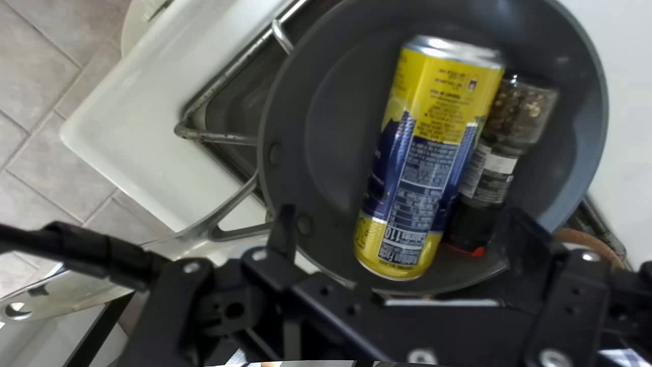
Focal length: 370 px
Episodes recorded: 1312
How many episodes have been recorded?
1312 episodes
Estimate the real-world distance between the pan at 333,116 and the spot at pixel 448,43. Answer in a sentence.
They're about 9 centimeters apart.
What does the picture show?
A yellow and blue can and a spice grinder lie in a dark pan on a stove, with black gripper parts in the foreground.
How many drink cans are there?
There is one drink can.
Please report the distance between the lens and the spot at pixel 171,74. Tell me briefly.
Roughly 27 centimeters.
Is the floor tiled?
Yes, it is tiled.
